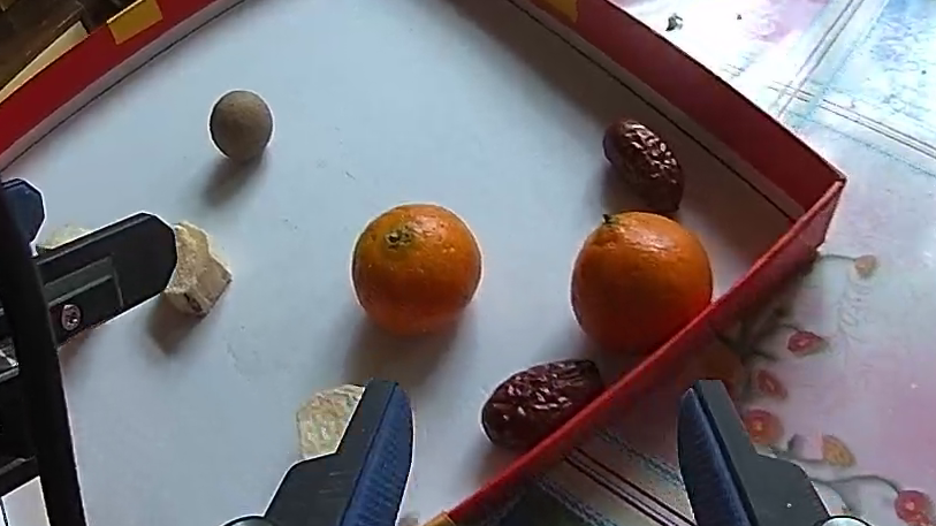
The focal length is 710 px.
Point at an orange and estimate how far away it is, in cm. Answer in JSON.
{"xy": [416, 264], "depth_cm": 17.1}
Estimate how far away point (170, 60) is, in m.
0.28
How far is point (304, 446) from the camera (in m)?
0.16
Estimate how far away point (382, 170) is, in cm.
22.4
